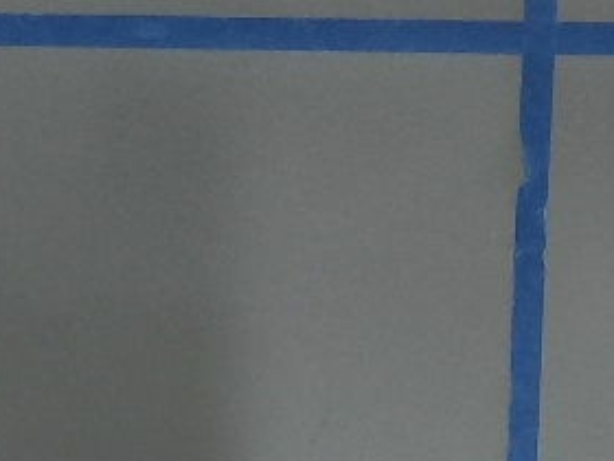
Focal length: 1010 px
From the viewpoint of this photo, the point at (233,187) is 12.8in away.
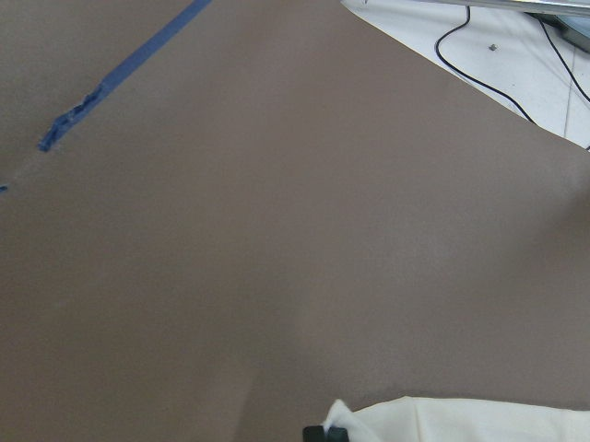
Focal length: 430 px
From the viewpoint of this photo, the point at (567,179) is 14.2in away.
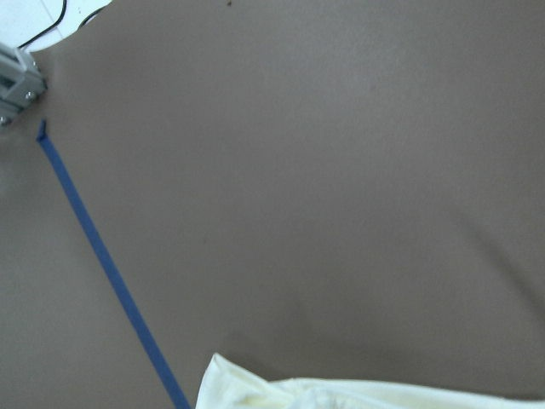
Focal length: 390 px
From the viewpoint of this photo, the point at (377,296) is 9.3in away.
